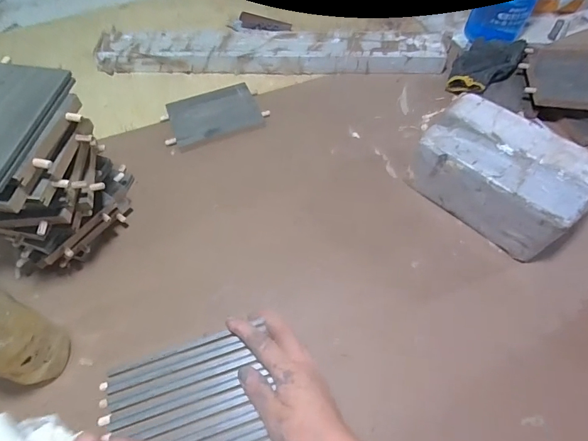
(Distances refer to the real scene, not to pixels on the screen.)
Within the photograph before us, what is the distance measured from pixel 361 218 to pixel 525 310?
0.232m

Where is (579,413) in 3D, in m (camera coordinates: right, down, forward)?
(0.309, 0.209, 0.439)

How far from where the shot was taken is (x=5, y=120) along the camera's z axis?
362mm

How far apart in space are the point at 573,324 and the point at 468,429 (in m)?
0.190

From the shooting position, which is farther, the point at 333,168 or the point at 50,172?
the point at 333,168

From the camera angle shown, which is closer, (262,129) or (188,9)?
(262,129)

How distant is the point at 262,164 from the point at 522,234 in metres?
0.373

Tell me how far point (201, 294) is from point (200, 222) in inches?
4.37

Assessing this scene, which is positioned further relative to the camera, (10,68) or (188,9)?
(188,9)

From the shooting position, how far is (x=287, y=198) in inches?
23.01

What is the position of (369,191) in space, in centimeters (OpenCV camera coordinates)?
(11.3, -4.4, 59.5)

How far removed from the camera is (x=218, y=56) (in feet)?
2.381

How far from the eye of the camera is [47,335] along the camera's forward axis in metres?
0.406

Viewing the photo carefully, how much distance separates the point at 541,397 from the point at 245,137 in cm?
52.9

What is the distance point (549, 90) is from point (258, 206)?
0.503 m

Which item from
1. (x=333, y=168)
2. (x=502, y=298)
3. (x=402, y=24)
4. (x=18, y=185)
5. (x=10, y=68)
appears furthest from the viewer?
(x=402, y=24)

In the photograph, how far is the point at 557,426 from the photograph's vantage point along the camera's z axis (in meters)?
0.433

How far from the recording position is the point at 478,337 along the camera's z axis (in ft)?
1.570

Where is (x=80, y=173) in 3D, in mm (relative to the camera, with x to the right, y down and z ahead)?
(-258, -57, 442)

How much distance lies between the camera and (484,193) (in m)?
0.504

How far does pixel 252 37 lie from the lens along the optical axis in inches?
29.49

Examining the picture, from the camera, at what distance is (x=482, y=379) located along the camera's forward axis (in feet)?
1.510

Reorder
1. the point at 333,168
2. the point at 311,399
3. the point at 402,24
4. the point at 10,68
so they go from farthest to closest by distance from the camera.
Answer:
the point at 402,24
the point at 333,168
the point at 10,68
the point at 311,399
